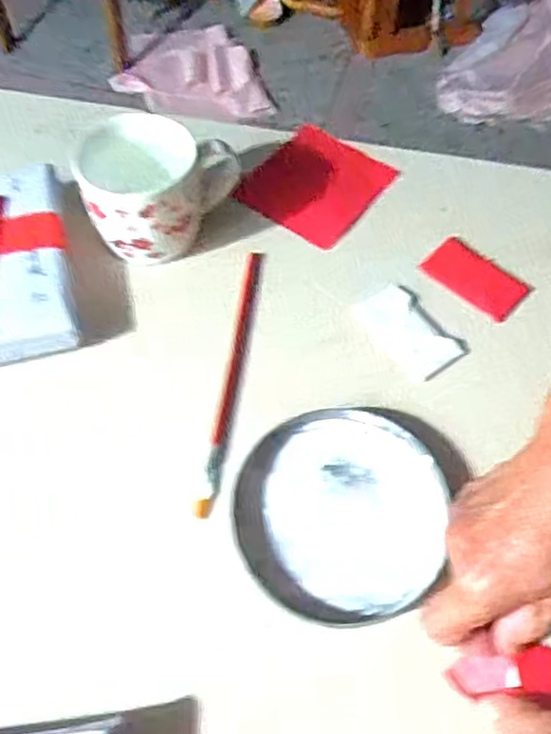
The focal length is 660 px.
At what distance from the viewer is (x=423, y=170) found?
549 mm

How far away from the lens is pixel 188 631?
0.38 m

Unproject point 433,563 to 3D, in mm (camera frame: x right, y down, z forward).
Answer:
(92, 114, 387)

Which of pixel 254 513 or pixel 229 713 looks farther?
pixel 254 513

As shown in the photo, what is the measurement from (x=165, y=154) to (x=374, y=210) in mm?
168

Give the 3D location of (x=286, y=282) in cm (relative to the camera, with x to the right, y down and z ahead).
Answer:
(0.9, -6.4, 49.3)

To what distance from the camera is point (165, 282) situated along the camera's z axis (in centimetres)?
49.5

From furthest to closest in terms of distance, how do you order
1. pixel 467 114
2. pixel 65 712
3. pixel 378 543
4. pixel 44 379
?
pixel 467 114, pixel 44 379, pixel 378 543, pixel 65 712

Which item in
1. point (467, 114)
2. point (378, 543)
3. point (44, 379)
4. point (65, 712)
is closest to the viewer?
point (65, 712)

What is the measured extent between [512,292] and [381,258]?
0.331 ft

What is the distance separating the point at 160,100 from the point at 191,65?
0.18 meters

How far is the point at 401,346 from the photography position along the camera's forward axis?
1.532 ft

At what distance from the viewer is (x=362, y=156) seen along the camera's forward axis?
22.00 inches

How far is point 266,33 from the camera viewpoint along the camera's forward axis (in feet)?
5.77

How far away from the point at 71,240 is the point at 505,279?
12.71 inches

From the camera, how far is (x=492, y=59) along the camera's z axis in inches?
62.79

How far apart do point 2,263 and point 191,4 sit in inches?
60.46

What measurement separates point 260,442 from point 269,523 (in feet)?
0.17

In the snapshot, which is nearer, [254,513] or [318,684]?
[318,684]

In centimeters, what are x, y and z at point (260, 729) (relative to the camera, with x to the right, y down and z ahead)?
(-0.8, 19.0, 35.3)

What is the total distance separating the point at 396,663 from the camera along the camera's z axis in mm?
368

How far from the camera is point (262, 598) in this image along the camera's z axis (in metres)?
0.38

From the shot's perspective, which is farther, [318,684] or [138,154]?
[138,154]
